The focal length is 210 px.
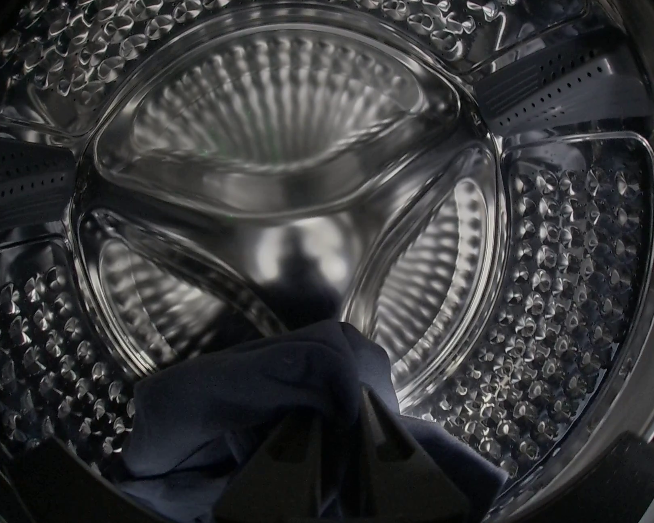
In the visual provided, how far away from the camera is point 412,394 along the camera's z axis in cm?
23.8

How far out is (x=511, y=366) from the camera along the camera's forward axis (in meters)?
0.167

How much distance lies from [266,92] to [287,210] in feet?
0.312

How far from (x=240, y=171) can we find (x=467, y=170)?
22.2 centimetres

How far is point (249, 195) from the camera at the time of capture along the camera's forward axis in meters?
0.156

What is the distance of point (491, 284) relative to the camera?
9.04 inches

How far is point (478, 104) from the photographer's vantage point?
0.499 feet

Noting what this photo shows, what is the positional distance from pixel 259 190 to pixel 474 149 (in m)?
0.222

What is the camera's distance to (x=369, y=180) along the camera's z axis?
16.0 cm

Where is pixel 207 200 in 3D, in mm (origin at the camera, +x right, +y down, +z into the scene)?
(-97, -50, 155)

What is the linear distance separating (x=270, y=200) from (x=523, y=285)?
28.9cm

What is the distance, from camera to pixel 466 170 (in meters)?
0.188

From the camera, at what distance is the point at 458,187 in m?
0.198

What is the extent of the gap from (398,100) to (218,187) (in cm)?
18.3

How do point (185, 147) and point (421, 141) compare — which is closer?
point (185, 147)

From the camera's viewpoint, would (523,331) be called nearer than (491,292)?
Yes

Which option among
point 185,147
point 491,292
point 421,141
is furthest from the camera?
point 491,292

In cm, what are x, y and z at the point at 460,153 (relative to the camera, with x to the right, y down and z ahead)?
(13.5, -11.3, 17.8)

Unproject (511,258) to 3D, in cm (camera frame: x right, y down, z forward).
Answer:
(22.9, -0.6, 20.7)

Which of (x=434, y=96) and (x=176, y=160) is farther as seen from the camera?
(x=434, y=96)

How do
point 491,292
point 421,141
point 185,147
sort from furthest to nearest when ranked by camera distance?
1. point 491,292
2. point 421,141
3. point 185,147

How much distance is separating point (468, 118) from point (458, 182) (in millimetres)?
75

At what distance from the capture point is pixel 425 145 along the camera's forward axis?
16.6 centimetres
